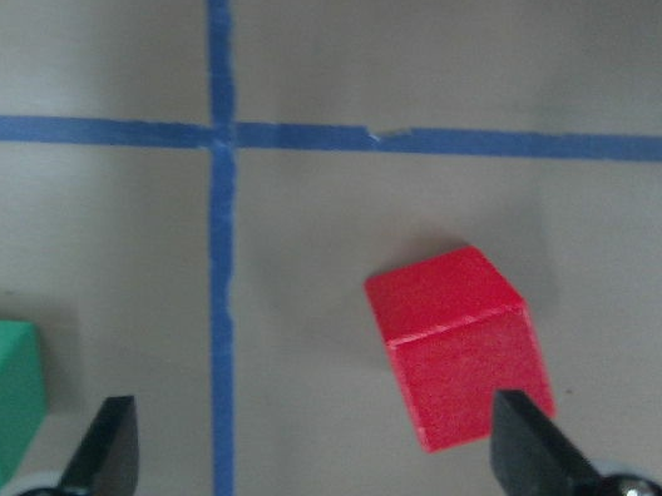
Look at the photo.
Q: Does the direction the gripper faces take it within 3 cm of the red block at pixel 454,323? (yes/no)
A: No
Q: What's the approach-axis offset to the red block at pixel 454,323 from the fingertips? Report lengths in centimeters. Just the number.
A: 3.7
